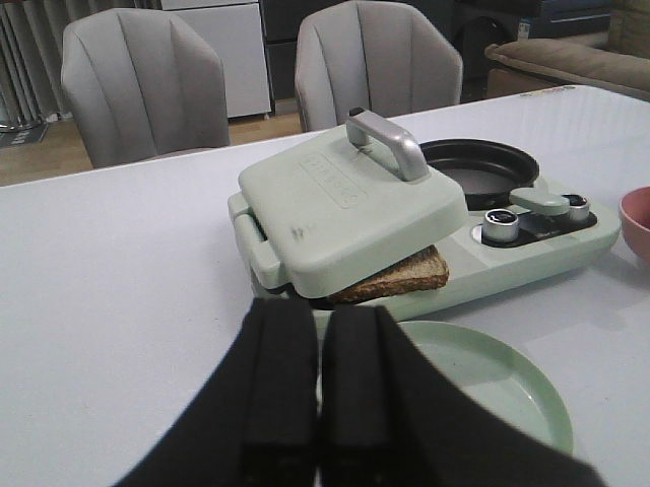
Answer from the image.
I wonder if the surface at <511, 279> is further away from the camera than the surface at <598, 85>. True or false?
false
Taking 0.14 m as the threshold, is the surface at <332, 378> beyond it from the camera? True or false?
false
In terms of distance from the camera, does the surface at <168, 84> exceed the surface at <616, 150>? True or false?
true
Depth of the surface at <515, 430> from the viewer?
0.072 m
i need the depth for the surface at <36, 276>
0.586 m
